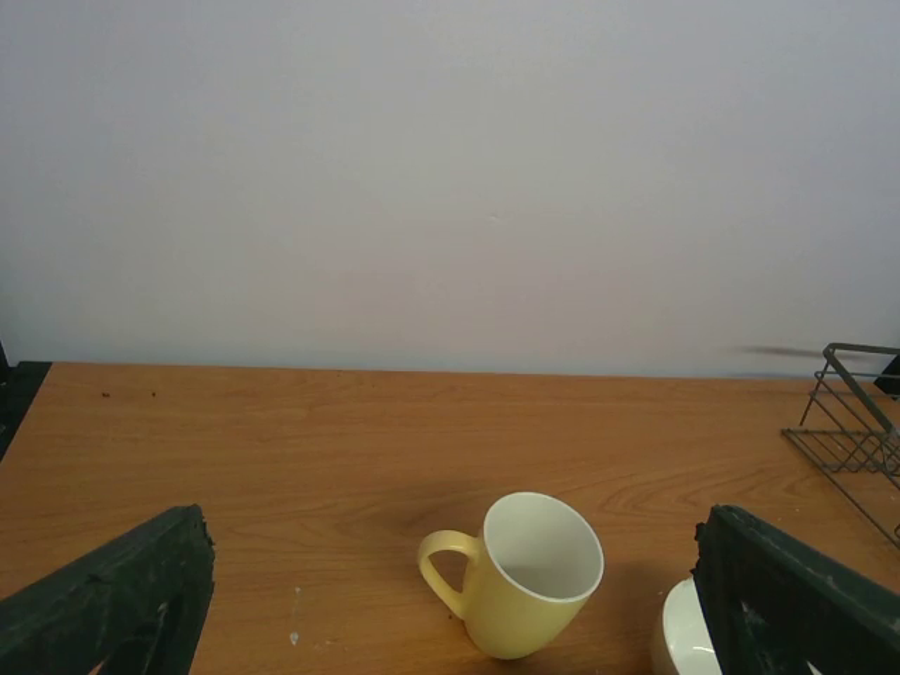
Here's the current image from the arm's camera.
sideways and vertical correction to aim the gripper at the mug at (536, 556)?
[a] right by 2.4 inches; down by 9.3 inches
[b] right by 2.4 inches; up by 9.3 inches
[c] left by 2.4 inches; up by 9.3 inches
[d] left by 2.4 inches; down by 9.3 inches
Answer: a
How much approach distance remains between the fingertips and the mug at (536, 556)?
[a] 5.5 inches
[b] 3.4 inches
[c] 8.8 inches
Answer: c
